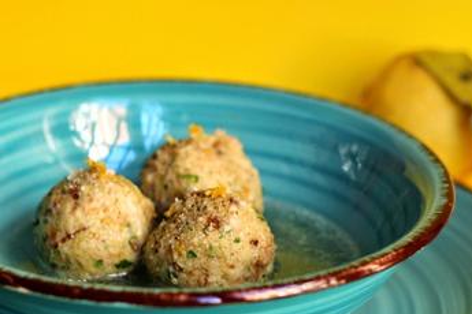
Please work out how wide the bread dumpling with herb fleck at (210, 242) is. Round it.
about 5 cm
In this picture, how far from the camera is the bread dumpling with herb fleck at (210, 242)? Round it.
about 63 cm
